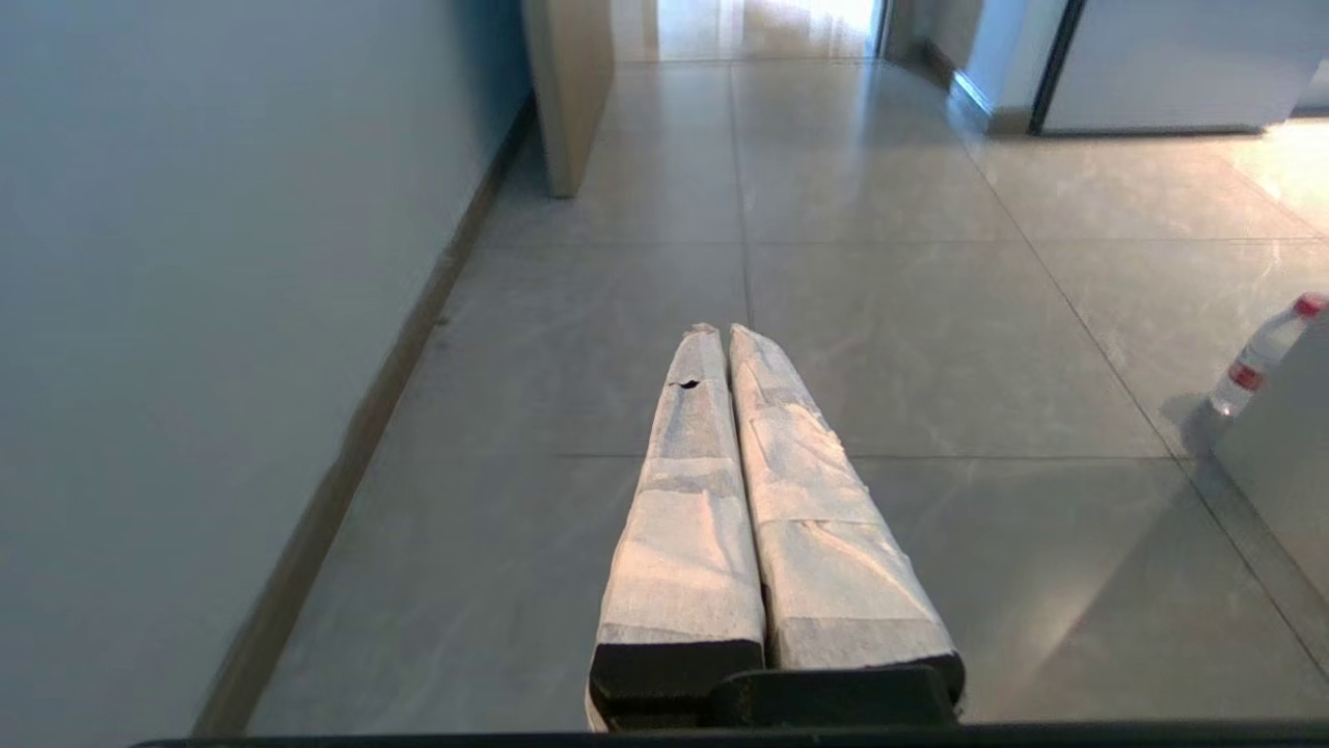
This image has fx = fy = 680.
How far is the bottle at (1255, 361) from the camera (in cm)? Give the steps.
Actual span ≈ 20.5 cm
Edge pixels: (1216, 411), (1310, 293)
Apparent span = √((1310 − 1216)² + (411 − 293)²) = 151 px
Distance = focal length × actual span / apparent span = 680 × 20.5 / 151 = 92.3 cm
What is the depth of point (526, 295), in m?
1.337
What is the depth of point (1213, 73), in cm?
168.7
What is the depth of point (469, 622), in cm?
82.4
